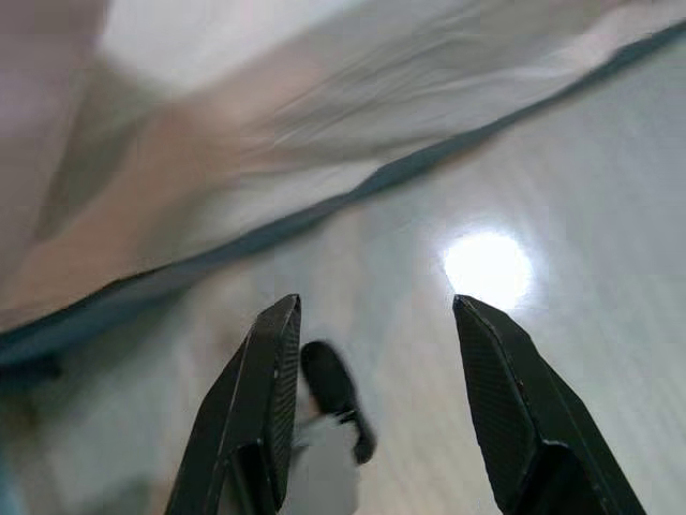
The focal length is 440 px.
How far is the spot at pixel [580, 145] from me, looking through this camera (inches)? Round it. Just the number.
25
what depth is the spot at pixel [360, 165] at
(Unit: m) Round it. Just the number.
0.35
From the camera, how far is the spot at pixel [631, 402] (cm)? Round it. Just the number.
60
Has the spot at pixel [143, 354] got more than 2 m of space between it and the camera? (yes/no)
No
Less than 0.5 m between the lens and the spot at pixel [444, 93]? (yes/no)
Yes
